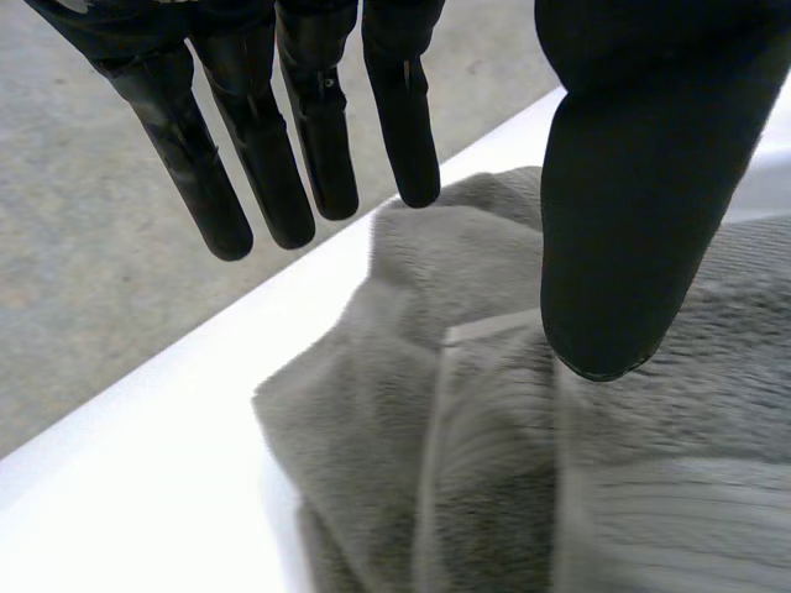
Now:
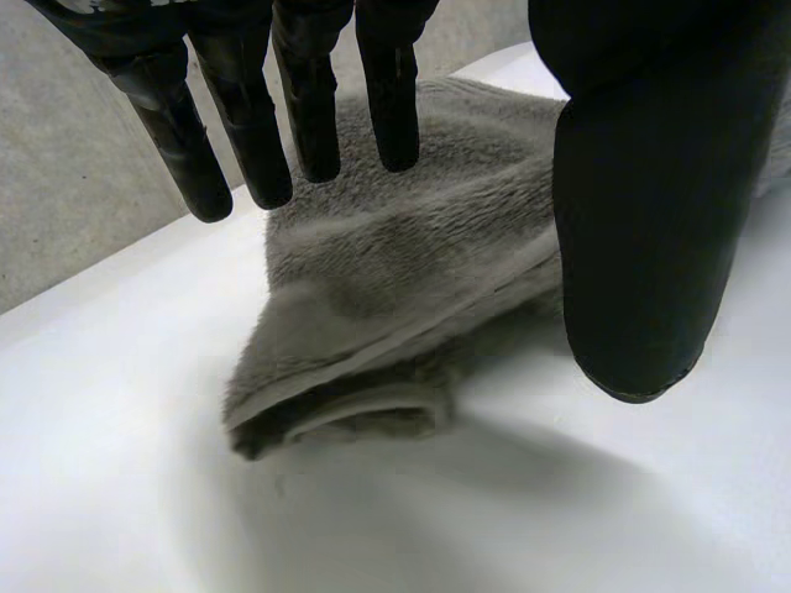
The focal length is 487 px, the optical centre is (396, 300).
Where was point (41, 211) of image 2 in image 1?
[192, 263]
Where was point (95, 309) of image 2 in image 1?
[246, 349]
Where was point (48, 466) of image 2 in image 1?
[249, 484]
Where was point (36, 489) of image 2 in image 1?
[245, 501]
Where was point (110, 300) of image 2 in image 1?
[257, 341]
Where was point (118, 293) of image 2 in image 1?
[261, 334]
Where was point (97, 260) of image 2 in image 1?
[233, 300]
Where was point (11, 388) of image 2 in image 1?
[198, 417]
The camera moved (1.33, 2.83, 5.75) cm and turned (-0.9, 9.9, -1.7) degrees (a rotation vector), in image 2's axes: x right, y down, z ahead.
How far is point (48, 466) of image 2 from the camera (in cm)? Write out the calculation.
Same point in image 1: (249, 484)
Lens distortion: small
Corrected for the turn = (249, 484) rotated by (0.9, -9.9, 1.7) degrees = (146, 482)
Shift in x = 146 − 48 = 98 px
Pixels from centre = 146 − 396 = -250 px
Depth = (focal length × move right − pixels from centre × move ahead) ÷ shift = (487 × 1.33 − (-250) × 5.75) ÷ 98 = (647.71 − (-1437.5)) ÷ 98 = 2085.21 ÷ 98 = 21.3 cm
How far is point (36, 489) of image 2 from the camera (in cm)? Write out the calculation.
Same point in image 1: (245, 501)
Lens distortion: small
Corrected for the turn = (245, 501) rotated by (0.9, -9.9, 1.7) degrees = (141, 500)
Shift in x = 141 − 36 = 105 px
Pixels from centre = 141 − 396 = -255 px
Depth = (focal length × move right − pixels from centre × move ahead) ÷ shift = (487 × 1.33 − (-255) × 5.75) ÷ 105 = (647.71 − (-1466.25)) ÷ 105 = 2113.96 ÷ 105 = 20.1 cm
